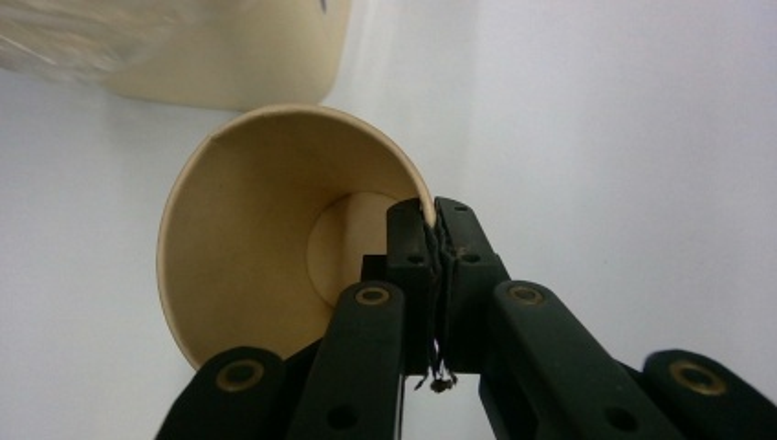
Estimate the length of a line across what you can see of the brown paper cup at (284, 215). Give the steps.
Actual size ≈ 7.4 cm
Edge pixels: (171, 329), (372, 128)
Size in pixels = √((372 - 171)² + (329 - 128)²) = 284 px
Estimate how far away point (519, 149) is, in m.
0.202
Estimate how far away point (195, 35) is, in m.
0.137
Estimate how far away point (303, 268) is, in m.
0.188
